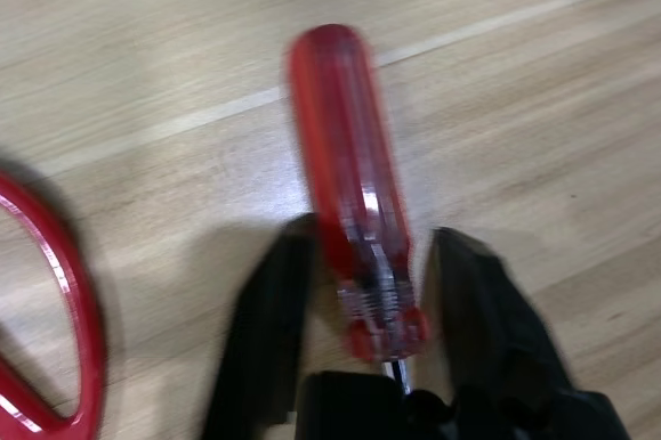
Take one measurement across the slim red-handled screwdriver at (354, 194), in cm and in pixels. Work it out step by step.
Actual size ≈ 8.2 cm
Edges: (316, 27), (393, 362)
Size in the image = sqrt((393 - 316)^2 + (362 - 27)^2) = 344 px
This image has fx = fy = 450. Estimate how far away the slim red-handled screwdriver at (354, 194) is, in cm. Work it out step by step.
Depth = focal length * actual size / size in the image = 450 * 8.2 / 344 = 10.7 cm
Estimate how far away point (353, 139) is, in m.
0.106
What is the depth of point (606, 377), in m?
0.121
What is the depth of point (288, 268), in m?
0.095
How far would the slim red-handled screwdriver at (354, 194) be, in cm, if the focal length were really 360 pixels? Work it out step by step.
Depth = focal length * actual size / size in the image = 360 * 8.2 / 344 = 8.6 cm
